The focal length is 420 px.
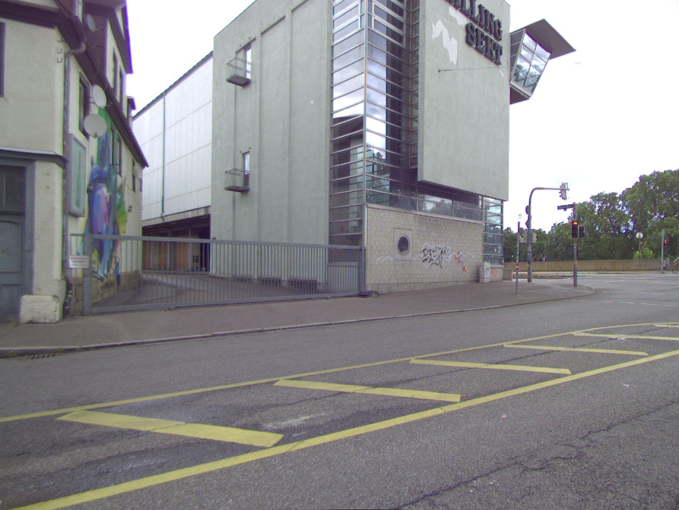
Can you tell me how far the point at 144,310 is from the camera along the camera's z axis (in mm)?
11477

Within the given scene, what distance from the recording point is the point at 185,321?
9.94 m

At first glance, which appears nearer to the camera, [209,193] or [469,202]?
[469,202]

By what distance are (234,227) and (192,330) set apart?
56.8 feet

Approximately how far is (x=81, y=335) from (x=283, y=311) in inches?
186

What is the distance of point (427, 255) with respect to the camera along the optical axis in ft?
67.2

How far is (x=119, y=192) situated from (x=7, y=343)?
12157 mm

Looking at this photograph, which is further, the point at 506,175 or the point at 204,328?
the point at 506,175

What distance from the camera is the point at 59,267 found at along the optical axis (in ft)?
34.5

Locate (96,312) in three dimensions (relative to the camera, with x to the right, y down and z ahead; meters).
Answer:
(-6.10, 1.39, 10.93)

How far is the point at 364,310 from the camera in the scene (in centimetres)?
1207

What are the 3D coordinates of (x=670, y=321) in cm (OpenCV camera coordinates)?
(730, 142, 876)

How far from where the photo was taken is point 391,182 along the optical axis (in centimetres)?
1992

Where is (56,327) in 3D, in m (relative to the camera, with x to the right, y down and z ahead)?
(-5.79, 1.43, 8.97)

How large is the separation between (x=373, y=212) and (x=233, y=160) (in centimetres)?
1203

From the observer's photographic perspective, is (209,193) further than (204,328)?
Yes

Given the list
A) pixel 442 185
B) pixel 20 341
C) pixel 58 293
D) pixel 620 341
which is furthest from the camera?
pixel 442 185

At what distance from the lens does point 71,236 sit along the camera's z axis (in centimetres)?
1154

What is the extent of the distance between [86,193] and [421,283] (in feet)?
45.6

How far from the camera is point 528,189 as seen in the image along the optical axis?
84.2ft

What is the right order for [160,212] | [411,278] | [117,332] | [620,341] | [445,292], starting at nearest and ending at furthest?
[620,341] → [117,332] → [445,292] → [411,278] → [160,212]

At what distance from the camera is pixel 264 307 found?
1231 centimetres

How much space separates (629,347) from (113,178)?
17.8 m
